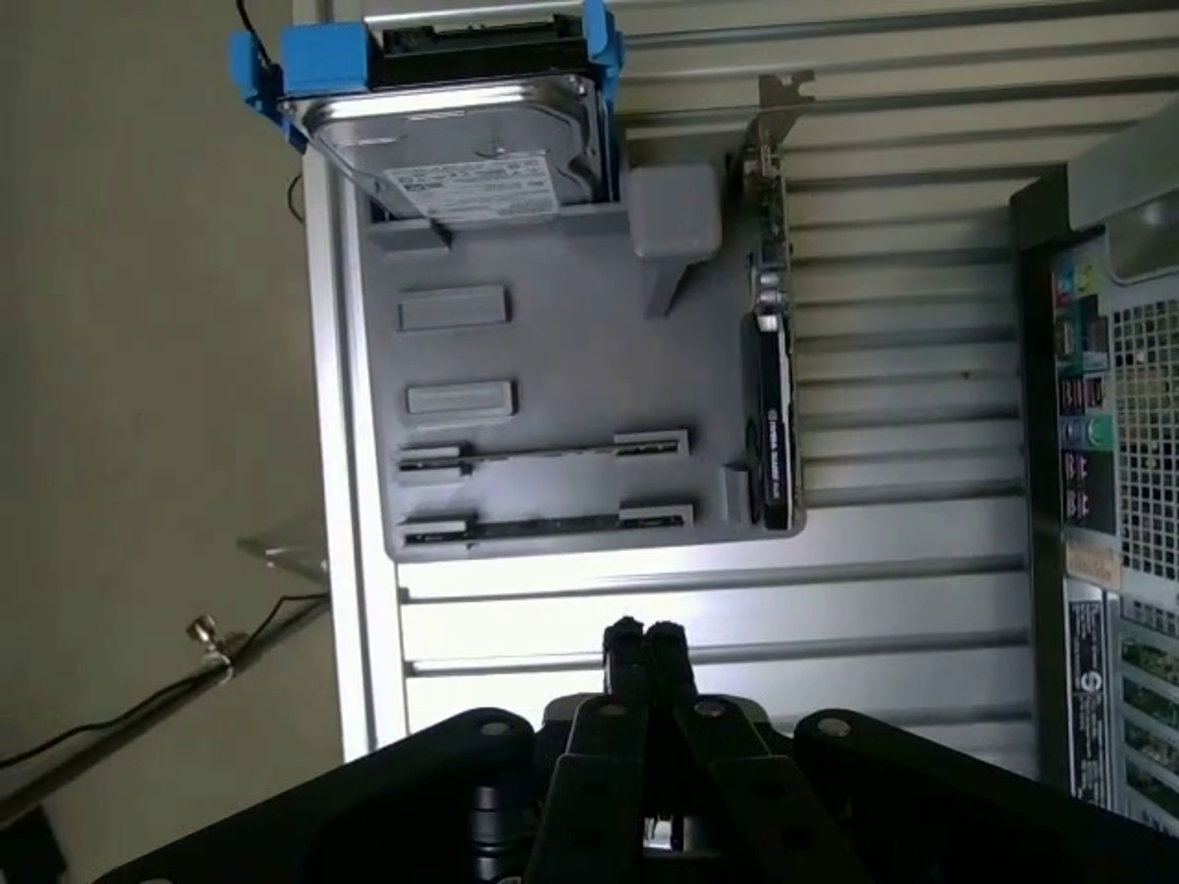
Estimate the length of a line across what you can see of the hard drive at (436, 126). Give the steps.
True span: about 10.0 cm
Edge pixels: (308, 137), (604, 113)
Apparent span = sqrt((604 - 308)^2 + (137 - 113)^2) = 297 px
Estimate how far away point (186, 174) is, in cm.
123.9
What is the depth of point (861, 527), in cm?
37.4
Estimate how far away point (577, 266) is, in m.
0.36
